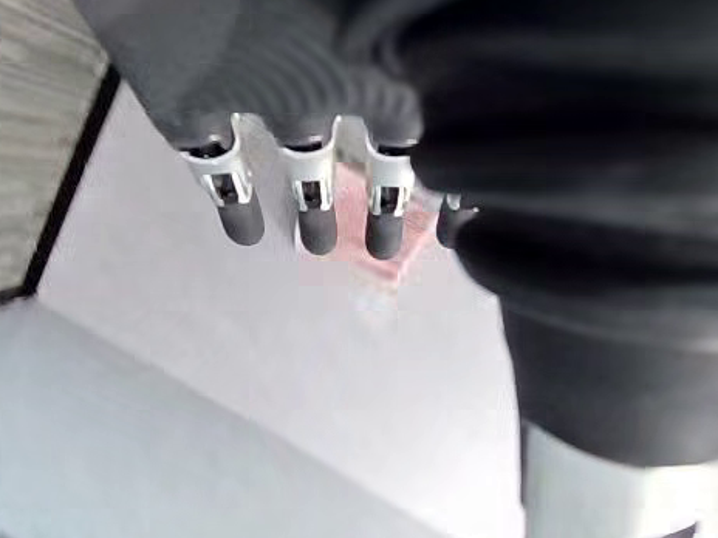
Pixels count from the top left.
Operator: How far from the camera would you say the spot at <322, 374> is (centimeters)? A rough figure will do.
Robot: Roughly 116 centimeters
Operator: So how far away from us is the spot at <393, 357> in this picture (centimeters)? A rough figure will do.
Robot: Roughly 112 centimeters
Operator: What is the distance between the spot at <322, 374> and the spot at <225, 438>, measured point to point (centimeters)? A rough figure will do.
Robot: Roughly 29 centimeters
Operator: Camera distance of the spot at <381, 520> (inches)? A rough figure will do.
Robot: Roughly 45 inches
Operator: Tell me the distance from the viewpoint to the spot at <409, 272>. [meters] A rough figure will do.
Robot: Roughly 1.09 meters
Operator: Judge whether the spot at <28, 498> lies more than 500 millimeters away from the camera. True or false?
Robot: True
